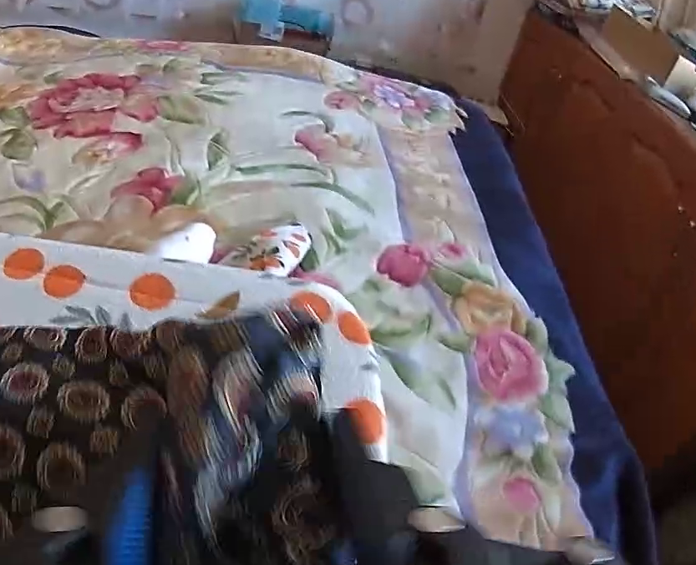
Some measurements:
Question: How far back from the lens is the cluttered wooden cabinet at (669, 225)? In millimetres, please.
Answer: 1046 mm

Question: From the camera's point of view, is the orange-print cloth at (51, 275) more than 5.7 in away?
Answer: Yes

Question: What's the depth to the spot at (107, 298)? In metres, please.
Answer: 0.208 m

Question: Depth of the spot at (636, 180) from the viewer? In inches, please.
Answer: 45.9 in

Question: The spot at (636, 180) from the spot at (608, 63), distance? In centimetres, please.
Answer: 38.4 cm

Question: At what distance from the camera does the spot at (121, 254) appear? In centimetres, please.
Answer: 22.9 cm

